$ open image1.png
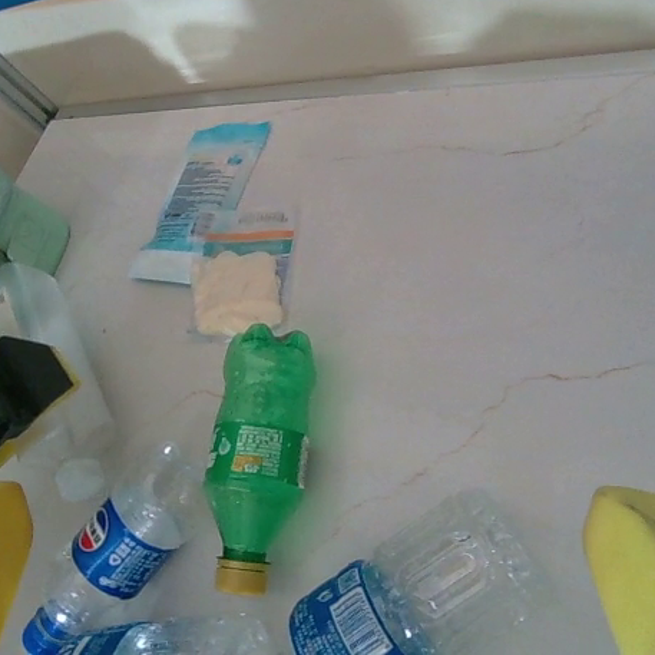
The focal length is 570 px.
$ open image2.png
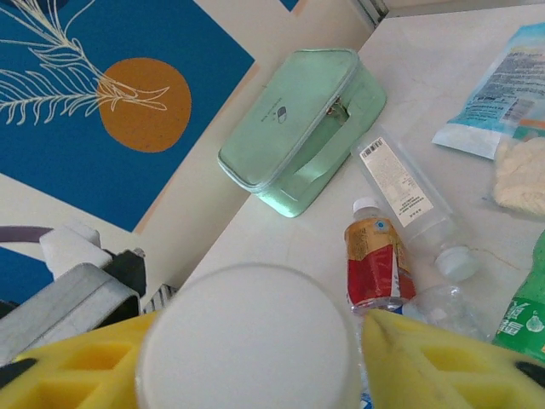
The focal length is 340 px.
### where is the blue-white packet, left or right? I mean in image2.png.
right

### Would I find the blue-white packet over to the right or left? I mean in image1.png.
left

